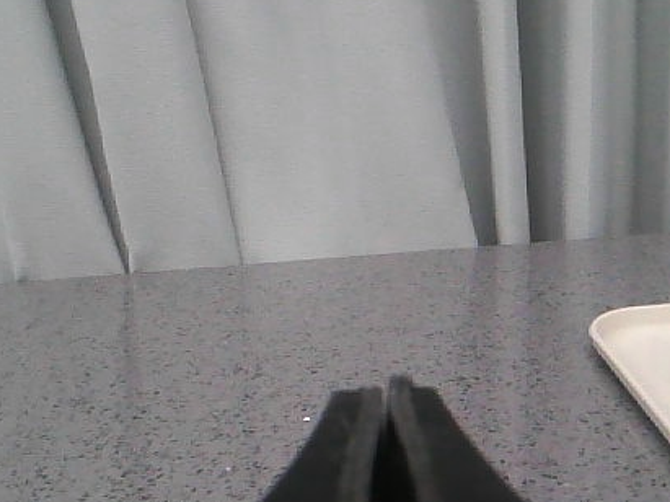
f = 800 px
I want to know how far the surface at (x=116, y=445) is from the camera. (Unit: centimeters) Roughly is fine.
Approximately 37 centimeters

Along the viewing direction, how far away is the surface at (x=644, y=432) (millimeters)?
Approximately 333 millimeters

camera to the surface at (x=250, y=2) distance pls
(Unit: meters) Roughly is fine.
Approximately 0.60 meters

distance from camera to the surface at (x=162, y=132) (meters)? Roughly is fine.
Approximately 0.61 meters

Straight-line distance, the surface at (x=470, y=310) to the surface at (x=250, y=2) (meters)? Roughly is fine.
Approximately 0.29 meters

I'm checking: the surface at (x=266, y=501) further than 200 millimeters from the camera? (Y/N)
N

